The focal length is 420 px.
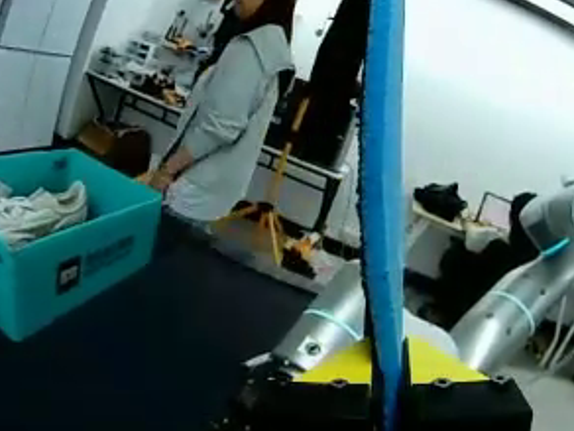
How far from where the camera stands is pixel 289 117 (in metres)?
2.805

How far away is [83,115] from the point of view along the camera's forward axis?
10.811 ft

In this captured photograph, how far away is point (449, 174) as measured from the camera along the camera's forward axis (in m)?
2.999

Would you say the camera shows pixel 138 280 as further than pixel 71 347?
Yes

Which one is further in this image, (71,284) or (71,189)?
(71,189)

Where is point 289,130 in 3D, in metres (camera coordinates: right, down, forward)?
(0.010, -0.516, 2.531)

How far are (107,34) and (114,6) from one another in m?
0.237

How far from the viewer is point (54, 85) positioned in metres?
2.939

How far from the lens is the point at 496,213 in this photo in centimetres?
275.2

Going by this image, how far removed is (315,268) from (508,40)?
229.1cm

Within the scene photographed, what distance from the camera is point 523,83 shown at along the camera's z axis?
2732mm

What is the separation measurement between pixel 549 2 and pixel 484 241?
1847 mm

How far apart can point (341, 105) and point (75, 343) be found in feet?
7.201

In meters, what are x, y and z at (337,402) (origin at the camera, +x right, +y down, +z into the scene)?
(0.009, 0.039, 0.080)

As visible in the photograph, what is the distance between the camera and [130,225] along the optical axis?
2.421 ft

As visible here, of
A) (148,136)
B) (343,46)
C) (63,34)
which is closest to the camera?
(343,46)

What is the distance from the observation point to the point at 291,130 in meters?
2.527
